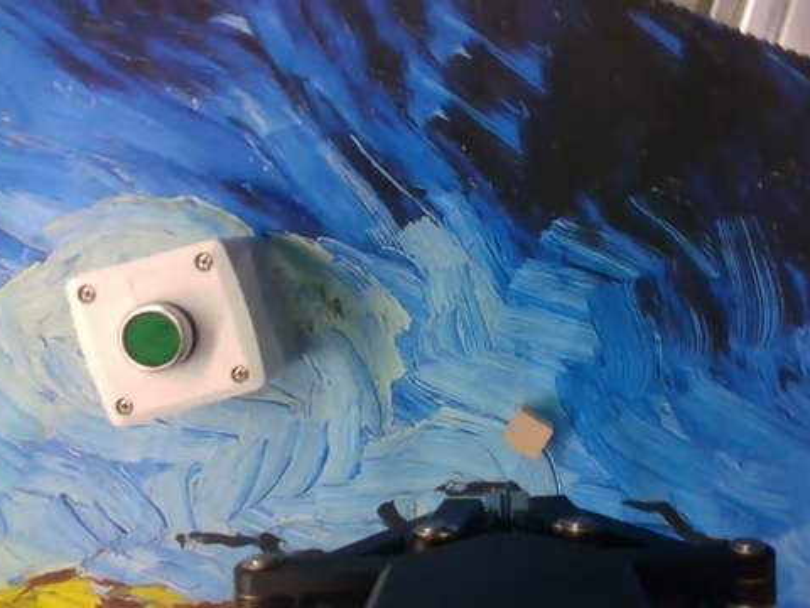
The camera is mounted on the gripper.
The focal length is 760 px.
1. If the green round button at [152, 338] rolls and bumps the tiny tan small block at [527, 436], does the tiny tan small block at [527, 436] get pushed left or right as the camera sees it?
Right
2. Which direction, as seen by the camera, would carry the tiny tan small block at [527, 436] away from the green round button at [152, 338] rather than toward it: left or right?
Right
